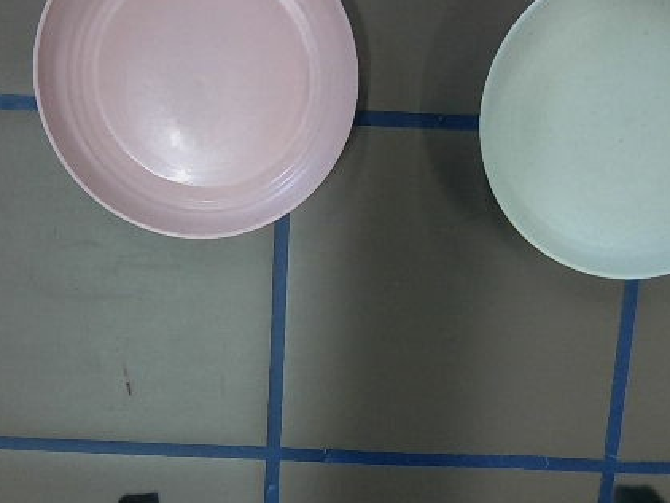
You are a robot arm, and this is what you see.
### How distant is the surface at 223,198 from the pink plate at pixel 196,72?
82mm

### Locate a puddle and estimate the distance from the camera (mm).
can't see any puddle

